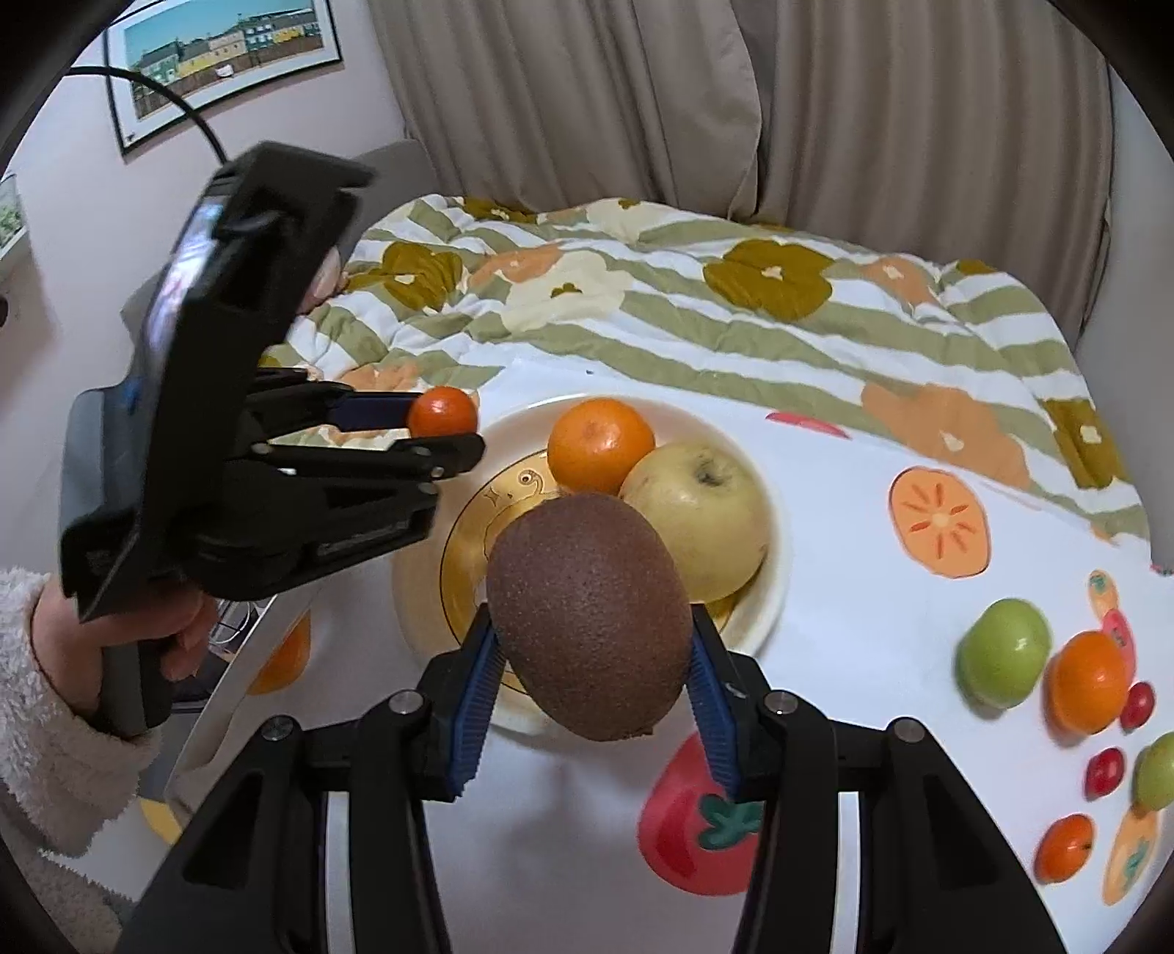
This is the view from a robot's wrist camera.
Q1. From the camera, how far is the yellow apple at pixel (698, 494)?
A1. 6.8 inches

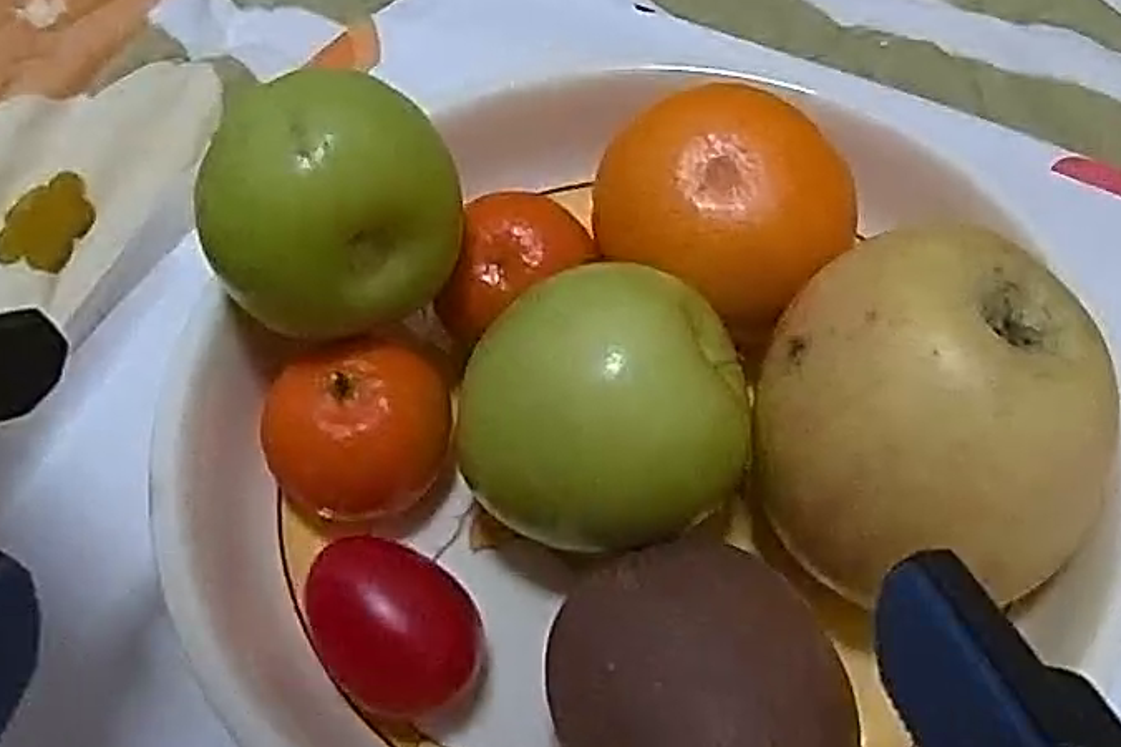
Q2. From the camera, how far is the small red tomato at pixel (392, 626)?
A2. 6.7 inches

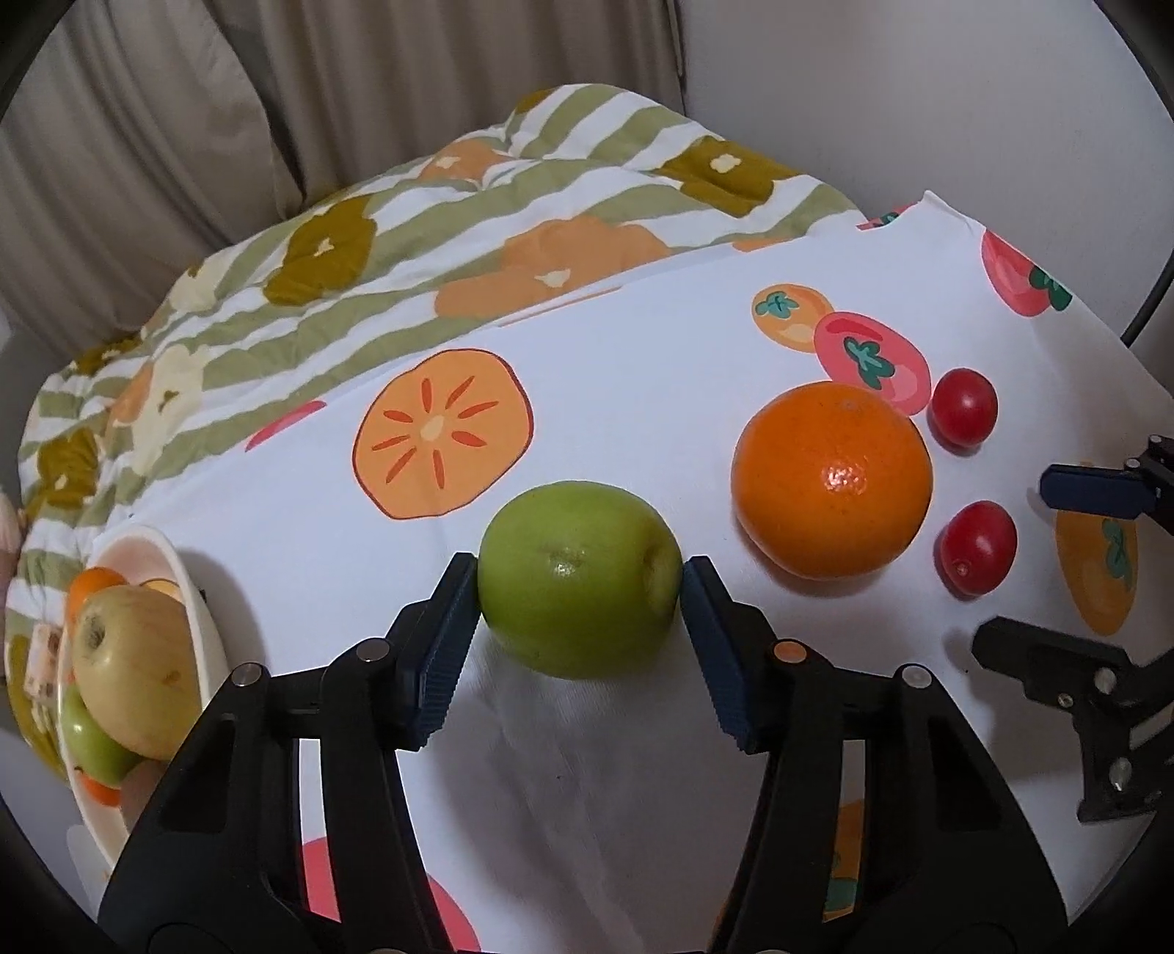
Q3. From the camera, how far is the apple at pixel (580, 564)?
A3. 3.7 inches

